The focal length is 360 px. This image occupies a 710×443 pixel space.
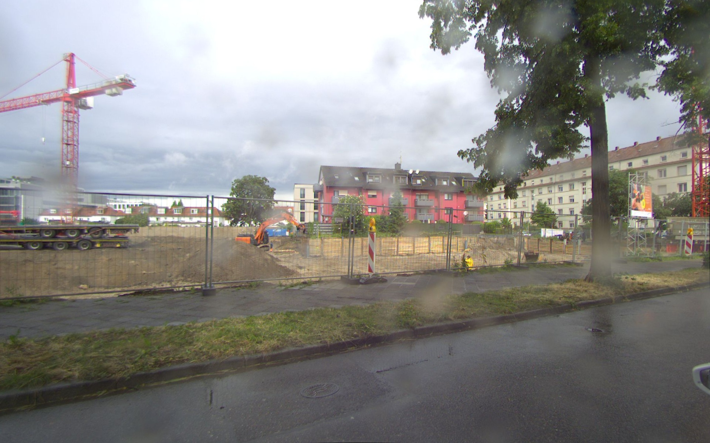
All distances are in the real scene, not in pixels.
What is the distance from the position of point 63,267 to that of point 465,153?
27.6 m

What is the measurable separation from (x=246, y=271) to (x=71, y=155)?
2728 inches

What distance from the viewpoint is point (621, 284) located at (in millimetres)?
9046

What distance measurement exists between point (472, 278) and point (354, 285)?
3190mm

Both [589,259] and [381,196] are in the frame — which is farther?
[381,196]

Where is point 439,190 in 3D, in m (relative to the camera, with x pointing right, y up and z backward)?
(16.46, 6.51, -73.42)

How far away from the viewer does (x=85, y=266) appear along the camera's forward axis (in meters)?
25.2

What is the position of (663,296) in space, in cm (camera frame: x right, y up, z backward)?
(693, -159, -824)

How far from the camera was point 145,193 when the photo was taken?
701cm

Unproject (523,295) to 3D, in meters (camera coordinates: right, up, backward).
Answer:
(3.45, -1.43, -7.60)

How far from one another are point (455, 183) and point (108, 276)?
6390 cm

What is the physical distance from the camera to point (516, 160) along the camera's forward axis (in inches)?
366

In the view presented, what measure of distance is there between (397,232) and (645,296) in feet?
152

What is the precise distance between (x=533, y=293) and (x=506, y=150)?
3.67 meters

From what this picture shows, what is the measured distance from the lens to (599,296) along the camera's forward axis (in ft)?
27.2

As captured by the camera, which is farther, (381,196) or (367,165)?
(367,165)

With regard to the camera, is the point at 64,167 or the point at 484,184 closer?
the point at 484,184

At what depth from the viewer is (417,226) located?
196ft

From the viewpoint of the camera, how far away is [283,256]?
43968 millimetres

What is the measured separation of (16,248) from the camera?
81.5 feet

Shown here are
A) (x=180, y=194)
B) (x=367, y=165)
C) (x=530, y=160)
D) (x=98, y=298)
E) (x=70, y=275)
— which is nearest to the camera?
(x=180, y=194)

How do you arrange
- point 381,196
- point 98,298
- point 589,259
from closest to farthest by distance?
point 589,259 < point 98,298 < point 381,196

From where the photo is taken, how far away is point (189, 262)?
27.8 metres
